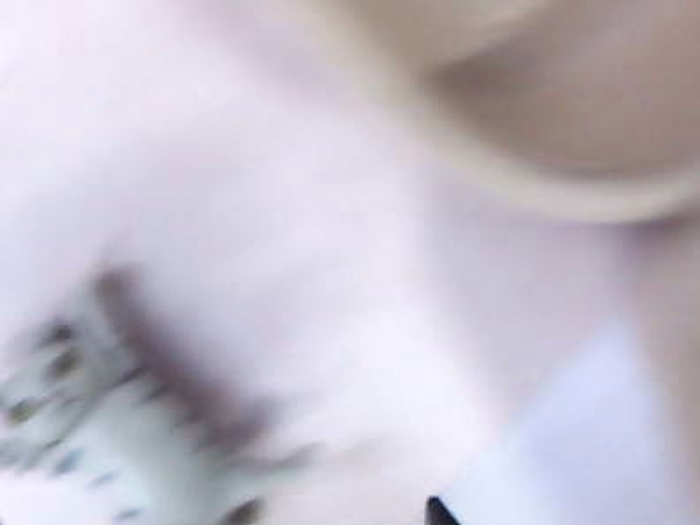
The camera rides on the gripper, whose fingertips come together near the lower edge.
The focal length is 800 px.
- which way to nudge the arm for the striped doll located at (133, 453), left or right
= left
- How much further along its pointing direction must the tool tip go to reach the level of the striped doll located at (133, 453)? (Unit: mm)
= 42
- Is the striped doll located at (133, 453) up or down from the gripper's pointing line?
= down
